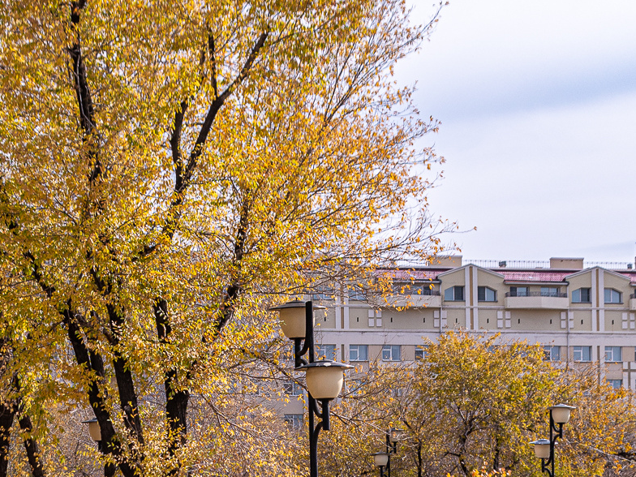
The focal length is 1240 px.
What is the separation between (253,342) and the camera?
15587 millimetres

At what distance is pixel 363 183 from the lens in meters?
15.6

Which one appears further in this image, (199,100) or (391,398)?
(391,398)

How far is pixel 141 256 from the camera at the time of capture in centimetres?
1410

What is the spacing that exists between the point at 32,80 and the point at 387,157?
4.58 metres

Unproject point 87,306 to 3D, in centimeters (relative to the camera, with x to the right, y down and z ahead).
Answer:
(-257, 75, 1367)

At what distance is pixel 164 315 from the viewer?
14.9 metres

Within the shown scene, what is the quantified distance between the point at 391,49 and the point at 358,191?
2.10 meters

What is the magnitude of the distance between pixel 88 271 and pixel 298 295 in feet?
13.3

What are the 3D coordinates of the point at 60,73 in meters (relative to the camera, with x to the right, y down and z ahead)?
(-3.05, -1.95, 14.70)

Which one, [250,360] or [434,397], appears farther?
[434,397]

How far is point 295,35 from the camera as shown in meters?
14.8

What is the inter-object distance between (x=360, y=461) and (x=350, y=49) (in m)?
29.7

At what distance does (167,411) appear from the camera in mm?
15021

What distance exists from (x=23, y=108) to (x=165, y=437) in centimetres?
416

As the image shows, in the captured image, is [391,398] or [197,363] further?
[391,398]

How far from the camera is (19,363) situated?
46.7 ft

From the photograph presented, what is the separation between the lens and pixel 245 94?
1516 centimetres

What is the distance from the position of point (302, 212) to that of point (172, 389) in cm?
267

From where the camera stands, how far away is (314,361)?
1461cm

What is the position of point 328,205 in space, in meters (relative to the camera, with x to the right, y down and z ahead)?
(0.12, -0.40, 15.35)
